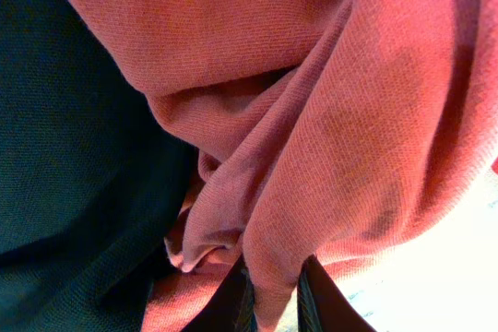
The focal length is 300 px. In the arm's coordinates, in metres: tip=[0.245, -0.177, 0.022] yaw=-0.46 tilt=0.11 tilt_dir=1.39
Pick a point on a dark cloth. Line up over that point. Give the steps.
Dark cloth: at (86, 167)
Where the gripper would land: (274, 274)
Gap right in the image ≈ -0.069 m
Gap up in the image ≈ 0.027 m
Image right, in the arm's axes = (cos(yaw), sin(yaw)) = (cos(-0.46), sin(-0.46)) = (0.896, -0.444)
Image up, in the arm's axes = (-sin(yaw), cos(yaw)) = (0.444, 0.896)
Move = gap right × image right + gap up × image up = -0.069 × (0.896, -0.444) + 0.027 × (0.444, 0.896) = (-0.050, 0.055) m
New position = tip + move = (0.245, -0.177) + (-0.050, 0.055) = (0.195, -0.122) m
Length of the move = √((-0.050)² + 0.055²) = 0.074 m
Lined up already (within 0.02 m)? 0.074 ≥ 0.02, so no
